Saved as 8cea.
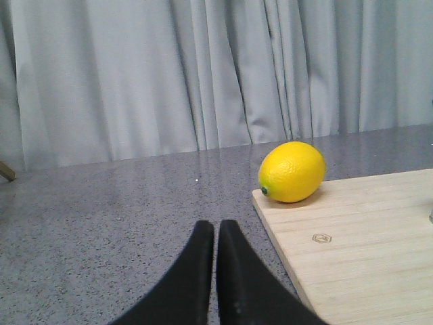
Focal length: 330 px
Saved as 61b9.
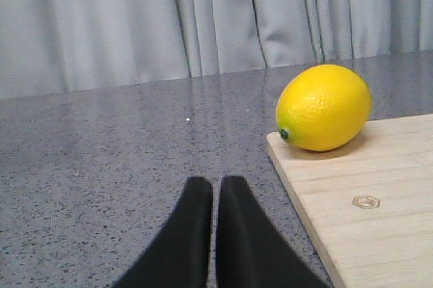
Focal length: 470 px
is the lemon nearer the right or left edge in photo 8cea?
right
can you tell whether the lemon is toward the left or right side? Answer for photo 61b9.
right
